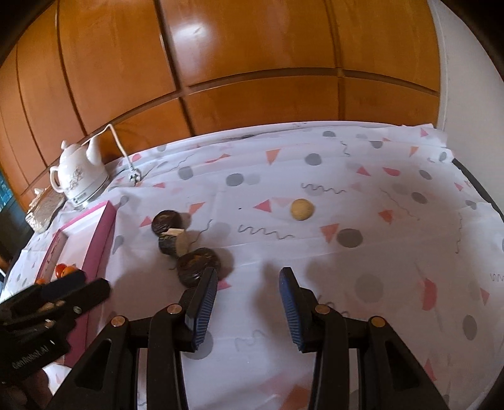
In image terms, which way, left or right, should the gripper shift to go from the small yellow ball-shaped fruit at (301, 208) over to the dark round fruit at (191, 265)?
A: left B: right
A
After the small yellow ball-shaped fruit at (301, 208) and the dark round fruit at (191, 265) trade places, the dark round fruit at (191, 265) ends up on which side of where it started in the image, left or right?
A: left B: right
B
